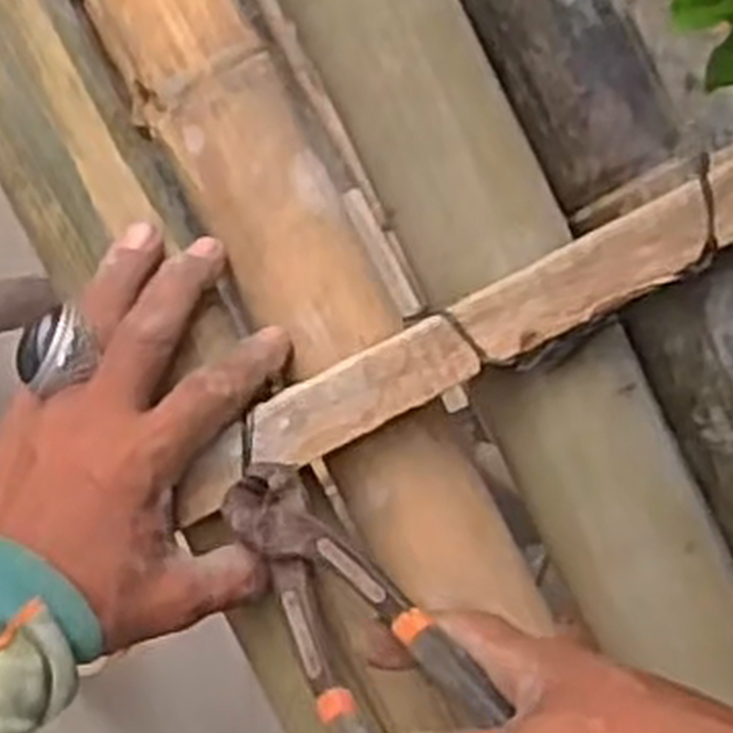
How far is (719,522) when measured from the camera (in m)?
0.556

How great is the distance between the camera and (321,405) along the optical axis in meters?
0.509

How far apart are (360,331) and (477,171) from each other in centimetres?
7.9

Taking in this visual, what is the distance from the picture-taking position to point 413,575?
0.535 metres

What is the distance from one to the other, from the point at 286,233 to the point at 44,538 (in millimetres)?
159

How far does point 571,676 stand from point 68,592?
0.185 meters

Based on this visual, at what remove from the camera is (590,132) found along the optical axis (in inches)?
20.99

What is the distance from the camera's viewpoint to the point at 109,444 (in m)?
0.473

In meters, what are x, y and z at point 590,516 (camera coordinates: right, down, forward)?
(0.091, 0.062, 0.534)

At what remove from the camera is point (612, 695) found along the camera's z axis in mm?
368

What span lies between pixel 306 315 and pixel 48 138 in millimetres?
129

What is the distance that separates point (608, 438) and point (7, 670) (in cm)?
25.5

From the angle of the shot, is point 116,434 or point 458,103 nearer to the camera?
point 116,434

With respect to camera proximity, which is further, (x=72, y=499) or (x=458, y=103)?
(x=458, y=103)

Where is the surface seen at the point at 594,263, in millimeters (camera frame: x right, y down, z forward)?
(87, -39, 508)

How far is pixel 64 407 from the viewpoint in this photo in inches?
19.14

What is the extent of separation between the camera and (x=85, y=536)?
465 mm

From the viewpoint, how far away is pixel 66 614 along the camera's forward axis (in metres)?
0.456

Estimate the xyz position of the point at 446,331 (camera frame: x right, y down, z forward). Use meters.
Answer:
(0.031, -0.013, 0.509)

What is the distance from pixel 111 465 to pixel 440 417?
0.476 feet
